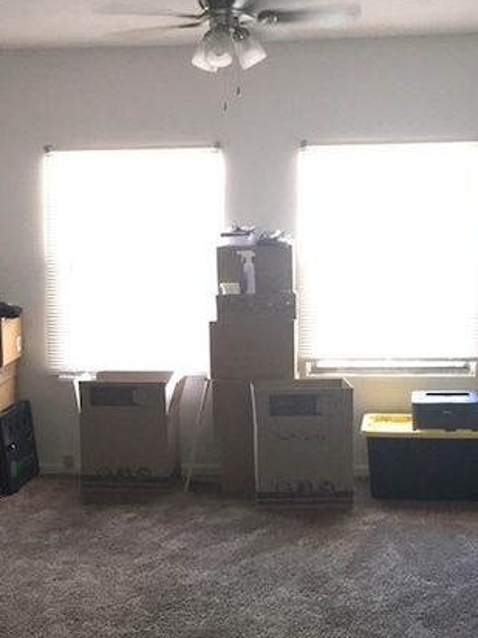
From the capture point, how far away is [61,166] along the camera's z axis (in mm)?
6020

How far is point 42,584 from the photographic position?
4.25 metres

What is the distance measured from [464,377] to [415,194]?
1.05 metres

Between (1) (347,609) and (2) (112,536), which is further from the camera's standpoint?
(2) (112,536)

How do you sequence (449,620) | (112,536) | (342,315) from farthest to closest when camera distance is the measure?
(342,315) > (112,536) > (449,620)

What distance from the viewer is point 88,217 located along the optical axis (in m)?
6.02

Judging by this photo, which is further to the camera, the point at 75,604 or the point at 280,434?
the point at 280,434

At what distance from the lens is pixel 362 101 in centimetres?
581

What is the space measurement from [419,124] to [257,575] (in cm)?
274

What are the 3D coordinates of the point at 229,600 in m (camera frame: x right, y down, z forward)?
(-0.04, 1.10, 4.05)

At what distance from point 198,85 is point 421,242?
1508 mm

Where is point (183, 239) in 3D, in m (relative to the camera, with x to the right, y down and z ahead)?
(-0.32, -0.45, 5.97)

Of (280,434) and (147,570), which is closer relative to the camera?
(147,570)

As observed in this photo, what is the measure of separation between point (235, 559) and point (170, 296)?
1.92m

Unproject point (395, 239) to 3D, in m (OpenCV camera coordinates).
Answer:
(0.86, -0.44, 5.85)

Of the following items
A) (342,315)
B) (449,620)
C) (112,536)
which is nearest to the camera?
(449,620)

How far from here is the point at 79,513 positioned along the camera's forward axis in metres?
5.28

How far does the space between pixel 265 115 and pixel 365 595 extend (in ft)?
9.42

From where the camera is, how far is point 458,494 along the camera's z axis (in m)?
5.40

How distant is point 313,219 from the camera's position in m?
5.90

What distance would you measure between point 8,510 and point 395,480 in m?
2.02

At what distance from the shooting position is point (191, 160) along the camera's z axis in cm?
594

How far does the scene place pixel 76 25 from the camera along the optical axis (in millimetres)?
5245
